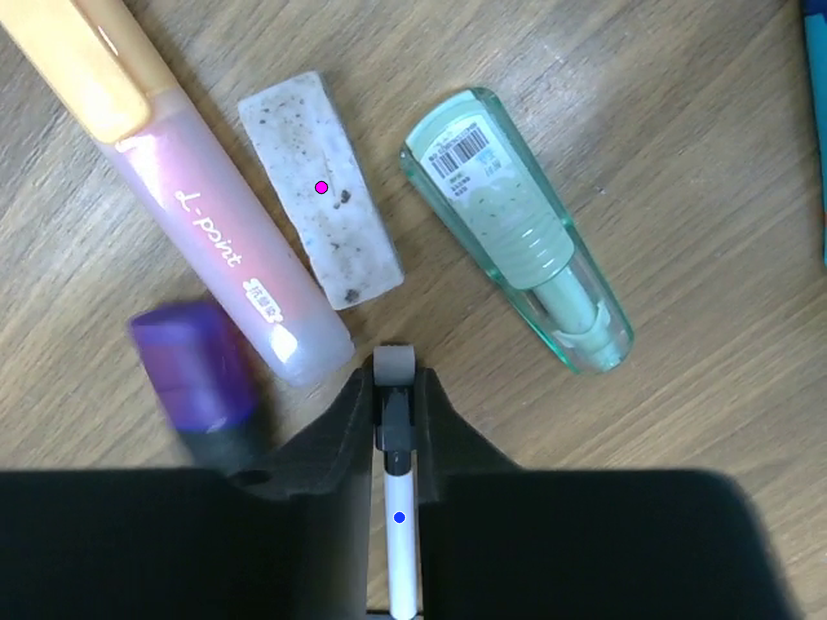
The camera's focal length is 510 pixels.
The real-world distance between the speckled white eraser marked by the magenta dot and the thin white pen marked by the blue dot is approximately 4.2 inches.
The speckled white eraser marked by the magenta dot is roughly 0.8 inches across.
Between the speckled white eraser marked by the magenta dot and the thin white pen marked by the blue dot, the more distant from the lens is the thin white pen.
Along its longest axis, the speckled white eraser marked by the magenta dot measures 2.1 inches.
